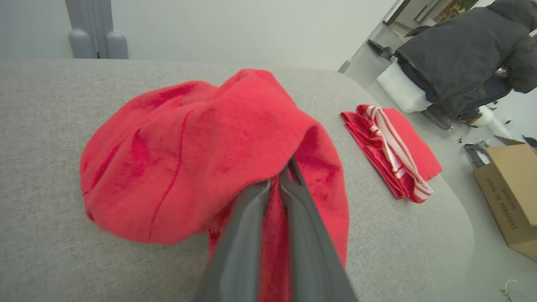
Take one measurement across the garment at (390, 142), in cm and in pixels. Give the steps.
True size ~ 16.8 cm
Edges: (363, 105), (429, 196)
Apparent size = sqrt((429 - 363)**2 + (196 - 105)**2) = 112 px
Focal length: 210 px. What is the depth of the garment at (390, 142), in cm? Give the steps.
Distance from the camera = focal length * true size / apparent size = 210 * 16.8 / 112 = 31.5 cm
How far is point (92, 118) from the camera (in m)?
0.19
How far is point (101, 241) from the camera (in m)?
0.14
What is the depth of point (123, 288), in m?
0.13
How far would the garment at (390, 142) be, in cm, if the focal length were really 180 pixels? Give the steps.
Distance from the camera = focal length * true size / apparent size = 180 * 16.8 / 112 = 27.0 cm
